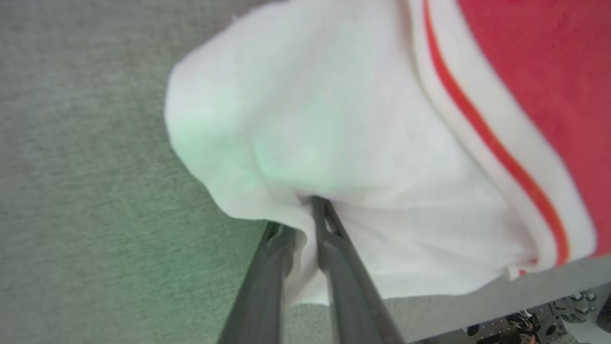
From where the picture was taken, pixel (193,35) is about 6.0 cm away.
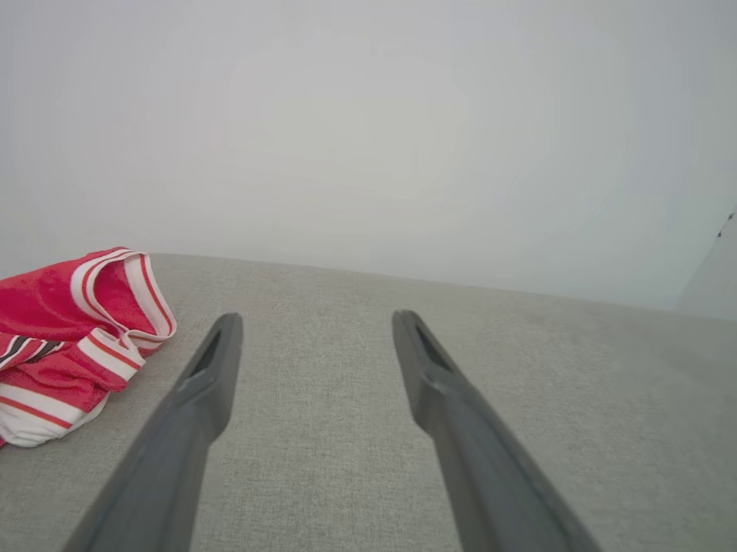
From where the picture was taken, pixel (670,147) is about 65.8 cm away.
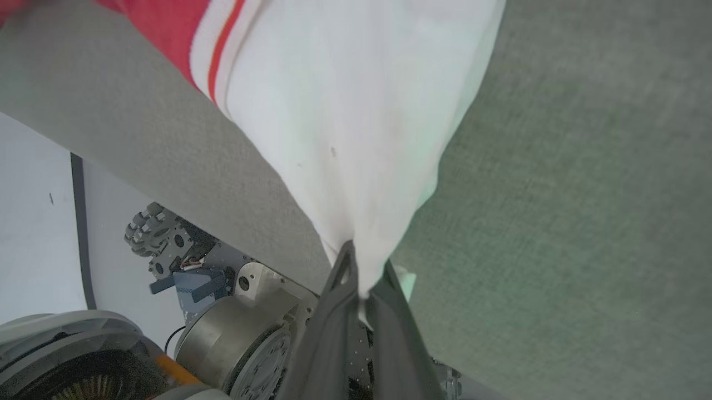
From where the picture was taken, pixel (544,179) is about 9.1 cm away.
